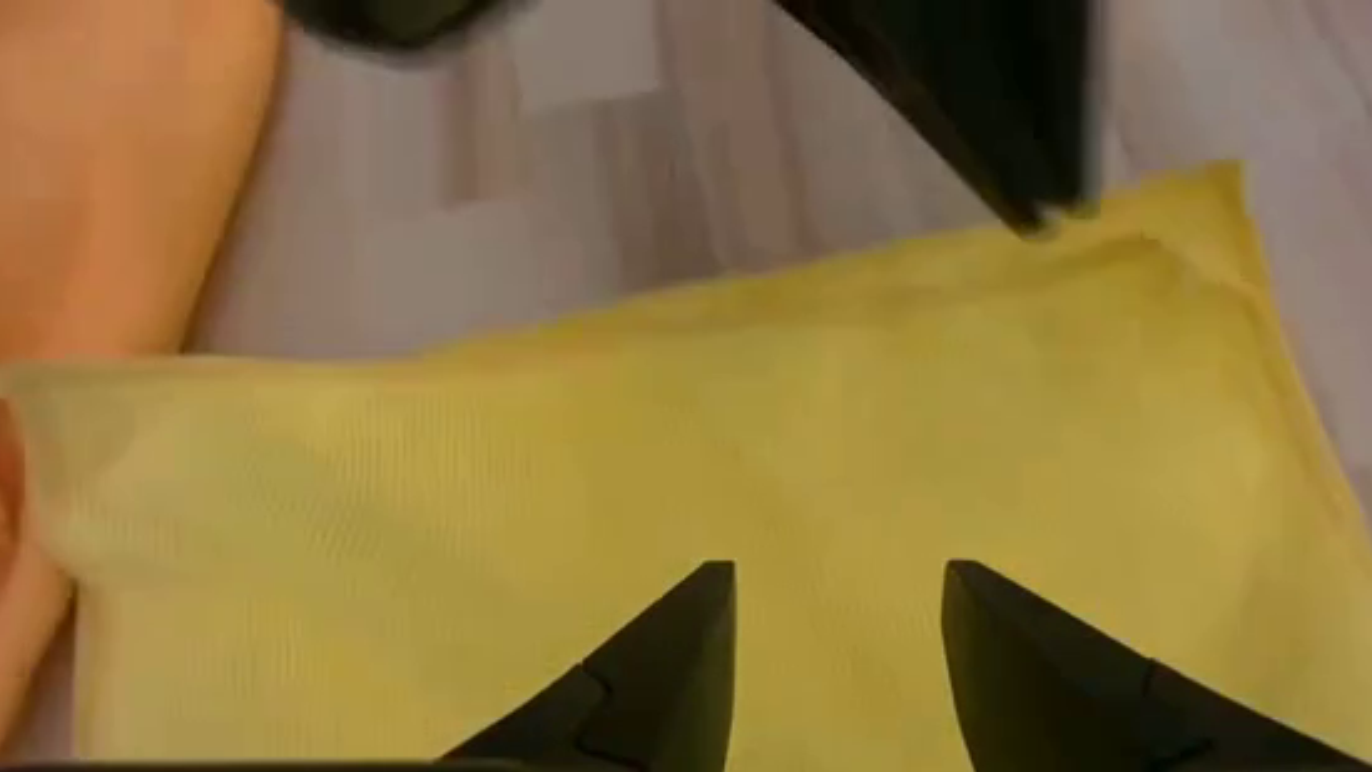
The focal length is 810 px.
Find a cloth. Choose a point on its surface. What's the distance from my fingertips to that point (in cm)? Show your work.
Where the fingertips would meet: pixel (855, 589), depth: about 10.9 cm
Cloth: pixel (730, 427), depth: about 19.9 cm
Ahead = object depth - fingertip depth = 19.9 - 10.9 = 9.0 cm
Right of the fingertips: about -2.2 cm
Down from the fingertips: about -2.5 cm
Total distance = sqrt(ahead^2 + right^2 + down^2) = sqrt(9.0^2 + (-2.2)^2 + (-2.5)^2) = 9.6 cm
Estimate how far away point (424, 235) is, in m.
0.219
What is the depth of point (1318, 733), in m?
0.173
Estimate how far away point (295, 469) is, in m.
0.199
